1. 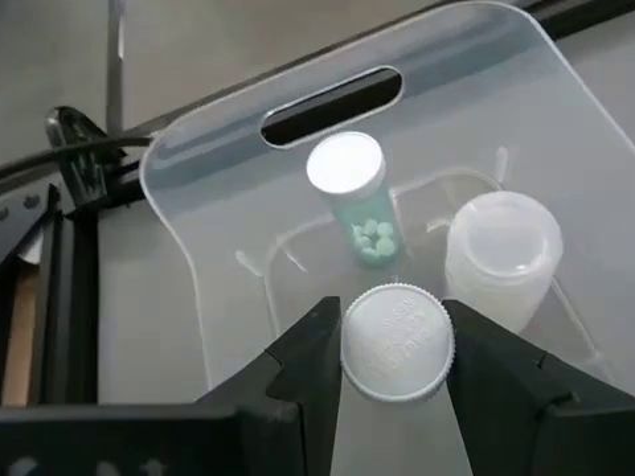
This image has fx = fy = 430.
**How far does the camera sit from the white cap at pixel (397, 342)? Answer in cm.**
9.2 cm

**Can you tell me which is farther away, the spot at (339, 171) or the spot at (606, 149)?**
the spot at (606, 149)

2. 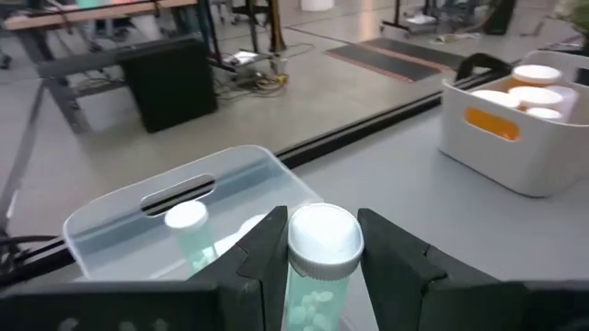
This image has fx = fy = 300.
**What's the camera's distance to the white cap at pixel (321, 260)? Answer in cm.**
9.1 cm

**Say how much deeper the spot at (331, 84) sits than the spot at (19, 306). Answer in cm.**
275.6 cm

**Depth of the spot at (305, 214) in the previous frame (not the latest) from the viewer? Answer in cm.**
22.1 cm

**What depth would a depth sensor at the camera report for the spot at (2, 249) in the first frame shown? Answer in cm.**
24.6 cm

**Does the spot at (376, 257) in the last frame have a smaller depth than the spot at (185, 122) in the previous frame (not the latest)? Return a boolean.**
true

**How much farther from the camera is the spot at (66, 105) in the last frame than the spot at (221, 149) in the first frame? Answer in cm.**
224.1 cm

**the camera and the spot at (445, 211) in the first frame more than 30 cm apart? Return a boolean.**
false

